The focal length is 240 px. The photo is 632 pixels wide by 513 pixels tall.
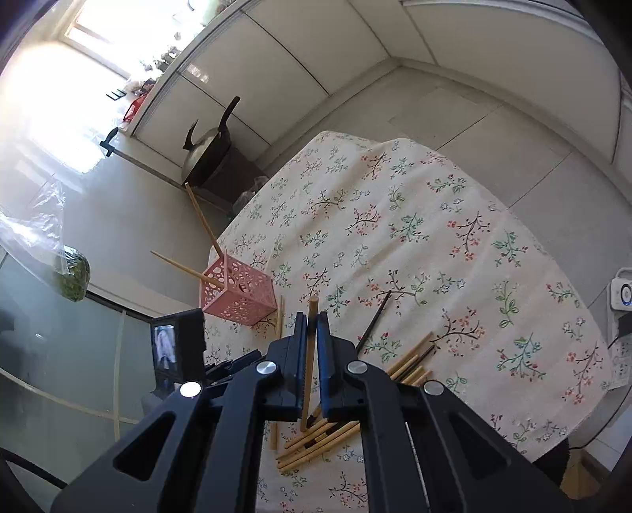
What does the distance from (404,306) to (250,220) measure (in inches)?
15.83

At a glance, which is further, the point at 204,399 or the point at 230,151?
the point at 230,151

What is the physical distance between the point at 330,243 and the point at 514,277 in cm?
25.8

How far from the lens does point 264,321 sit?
389 millimetres

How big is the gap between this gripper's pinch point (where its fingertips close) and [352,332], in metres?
0.166

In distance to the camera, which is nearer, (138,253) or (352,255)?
(352,255)

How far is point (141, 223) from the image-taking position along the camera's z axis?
737 millimetres

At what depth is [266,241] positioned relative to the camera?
464 millimetres

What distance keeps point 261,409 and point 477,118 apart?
35.02 inches

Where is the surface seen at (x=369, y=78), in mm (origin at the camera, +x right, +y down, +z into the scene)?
(298, -950, 978)

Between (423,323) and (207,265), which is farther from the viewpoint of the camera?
(207,265)

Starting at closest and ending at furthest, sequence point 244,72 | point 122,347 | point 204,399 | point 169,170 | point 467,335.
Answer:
point 204,399 < point 467,335 < point 122,347 < point 244,72 < point 169,170

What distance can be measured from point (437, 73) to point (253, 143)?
3.185 feet

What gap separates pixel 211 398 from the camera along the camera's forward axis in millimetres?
69

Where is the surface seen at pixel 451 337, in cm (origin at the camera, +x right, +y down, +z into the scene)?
(13.9, 7.6, 20.6)

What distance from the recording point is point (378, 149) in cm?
37.6

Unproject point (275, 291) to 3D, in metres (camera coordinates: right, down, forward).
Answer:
(-0.060, 0.051, 0.402)

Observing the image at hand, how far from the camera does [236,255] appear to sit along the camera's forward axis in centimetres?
52.0

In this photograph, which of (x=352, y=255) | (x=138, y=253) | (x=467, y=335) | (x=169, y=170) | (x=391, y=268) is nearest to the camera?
(x=467, y=335)

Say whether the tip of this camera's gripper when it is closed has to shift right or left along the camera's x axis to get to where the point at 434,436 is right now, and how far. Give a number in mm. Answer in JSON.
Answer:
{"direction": "right", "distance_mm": 33}

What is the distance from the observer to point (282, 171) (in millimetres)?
535

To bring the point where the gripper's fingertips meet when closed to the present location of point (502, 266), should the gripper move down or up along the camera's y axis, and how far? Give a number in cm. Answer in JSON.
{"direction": "up", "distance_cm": 3.1}

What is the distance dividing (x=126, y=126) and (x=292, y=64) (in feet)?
2.981

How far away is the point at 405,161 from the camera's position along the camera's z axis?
1.085ft

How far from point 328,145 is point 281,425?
1.693 ft

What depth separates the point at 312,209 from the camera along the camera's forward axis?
1.334 feet

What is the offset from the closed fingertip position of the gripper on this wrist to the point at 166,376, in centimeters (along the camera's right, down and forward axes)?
(-13.4, 6.9, 4.5)
